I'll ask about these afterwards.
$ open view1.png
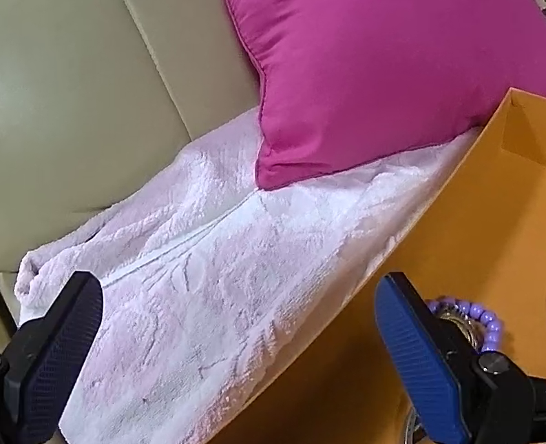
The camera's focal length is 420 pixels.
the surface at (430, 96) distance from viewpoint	11 inches
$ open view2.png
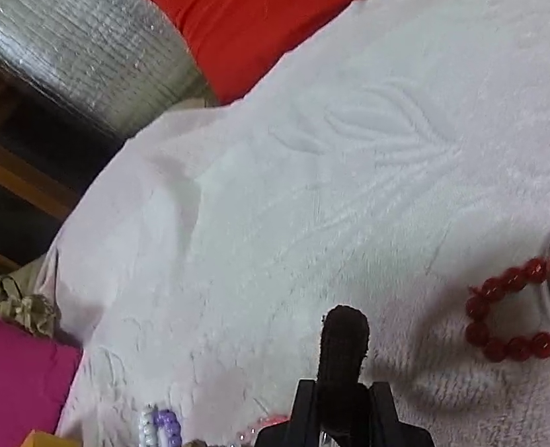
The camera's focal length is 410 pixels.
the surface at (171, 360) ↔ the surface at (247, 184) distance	6 inches
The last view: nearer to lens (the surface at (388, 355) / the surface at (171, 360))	the surface at (388, 355)
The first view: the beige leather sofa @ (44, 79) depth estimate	11 inches
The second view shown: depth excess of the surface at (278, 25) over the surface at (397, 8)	9 inches
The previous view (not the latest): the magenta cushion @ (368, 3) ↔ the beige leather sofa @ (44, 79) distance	10 inches
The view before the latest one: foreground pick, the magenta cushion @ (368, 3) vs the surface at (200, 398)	the surface at (200, 398)
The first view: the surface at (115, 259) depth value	11 inches
